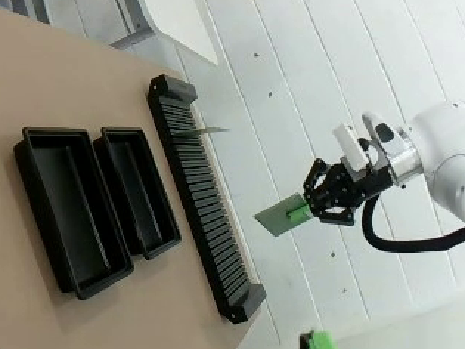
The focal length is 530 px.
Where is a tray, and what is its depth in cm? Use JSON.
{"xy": [76, 218], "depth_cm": 62.8}
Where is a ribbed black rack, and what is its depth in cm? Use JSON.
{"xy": [170, 96], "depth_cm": 101.8}
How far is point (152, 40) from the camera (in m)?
2.290
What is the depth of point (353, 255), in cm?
202.9
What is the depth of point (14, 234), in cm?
51.6
